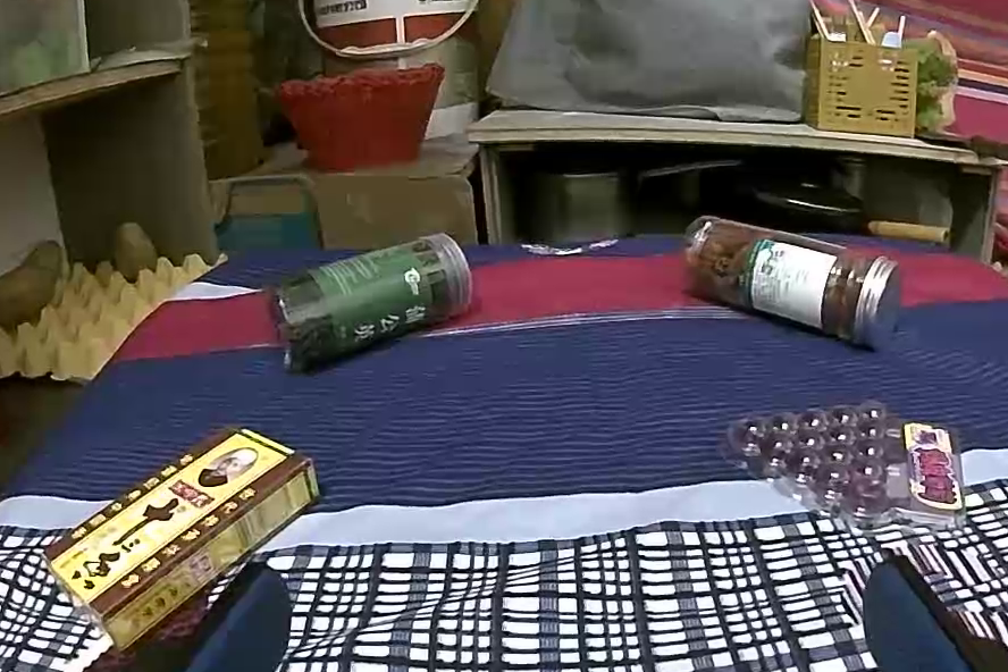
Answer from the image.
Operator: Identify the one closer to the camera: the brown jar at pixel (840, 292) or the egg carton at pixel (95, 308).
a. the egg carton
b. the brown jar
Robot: b
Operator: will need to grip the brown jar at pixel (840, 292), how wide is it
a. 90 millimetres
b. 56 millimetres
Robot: b
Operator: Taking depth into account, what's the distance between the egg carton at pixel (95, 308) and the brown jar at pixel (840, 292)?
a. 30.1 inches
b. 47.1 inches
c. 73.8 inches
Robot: a
